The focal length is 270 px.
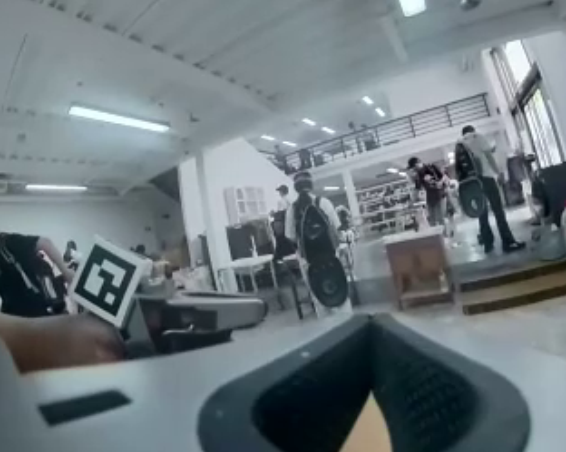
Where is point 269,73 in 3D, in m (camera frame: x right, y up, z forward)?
(-0.240, 1.769, 2.980)

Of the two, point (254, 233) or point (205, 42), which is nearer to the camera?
point (205, 42)

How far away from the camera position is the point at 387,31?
1985 millimetres

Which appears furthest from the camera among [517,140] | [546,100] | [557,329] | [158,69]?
[517,140]

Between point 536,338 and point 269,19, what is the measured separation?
10.817 ft

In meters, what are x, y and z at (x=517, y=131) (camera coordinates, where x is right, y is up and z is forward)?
(5.639, 2.200, 4.731)

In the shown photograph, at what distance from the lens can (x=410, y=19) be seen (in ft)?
6.62

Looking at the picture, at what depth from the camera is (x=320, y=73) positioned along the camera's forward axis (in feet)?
10.14

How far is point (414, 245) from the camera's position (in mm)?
2543

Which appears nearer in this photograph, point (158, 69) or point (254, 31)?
point (254, 31)

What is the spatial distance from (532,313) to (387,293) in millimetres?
1698

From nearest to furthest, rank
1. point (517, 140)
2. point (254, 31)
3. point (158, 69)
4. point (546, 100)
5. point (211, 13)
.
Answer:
point (211, 13) → point (254, 31) → point (158, 69) → point (546, 100) → point (517, 140)

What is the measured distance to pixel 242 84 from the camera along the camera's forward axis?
3.17 meters

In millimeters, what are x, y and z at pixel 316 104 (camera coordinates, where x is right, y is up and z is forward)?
(380, 1571, 3320)

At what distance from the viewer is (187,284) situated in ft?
14.13

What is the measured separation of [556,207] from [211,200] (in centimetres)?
491.9

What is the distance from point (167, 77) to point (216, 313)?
9.882 ft

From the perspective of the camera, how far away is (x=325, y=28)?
220.5 cm

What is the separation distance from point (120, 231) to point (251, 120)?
3588 mm

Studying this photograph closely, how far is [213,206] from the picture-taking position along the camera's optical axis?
4654 millimetres

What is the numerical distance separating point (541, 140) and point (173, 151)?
7250mm

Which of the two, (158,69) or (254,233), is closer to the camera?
(158,69)

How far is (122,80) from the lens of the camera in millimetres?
2663
